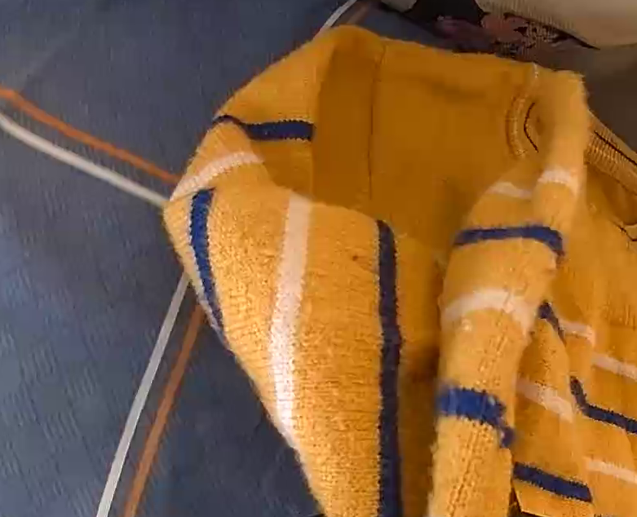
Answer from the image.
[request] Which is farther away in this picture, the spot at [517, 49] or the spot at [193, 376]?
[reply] spot at [517, 49]
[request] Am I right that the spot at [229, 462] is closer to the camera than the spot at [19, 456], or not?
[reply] no
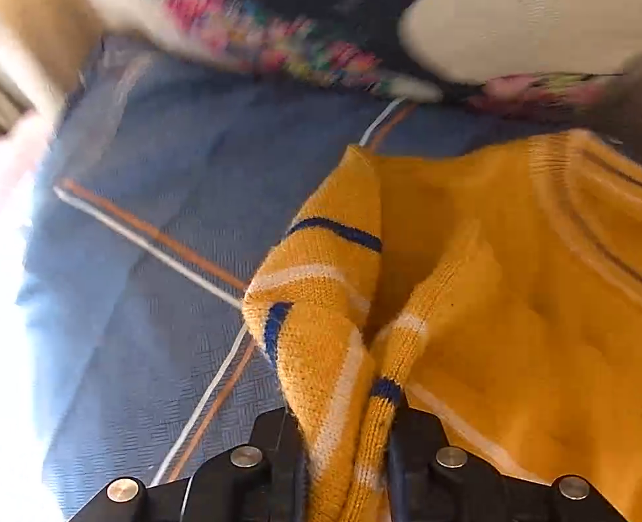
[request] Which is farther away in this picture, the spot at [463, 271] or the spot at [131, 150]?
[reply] spot at [131, 150]
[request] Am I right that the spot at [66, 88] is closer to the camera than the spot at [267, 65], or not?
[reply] no
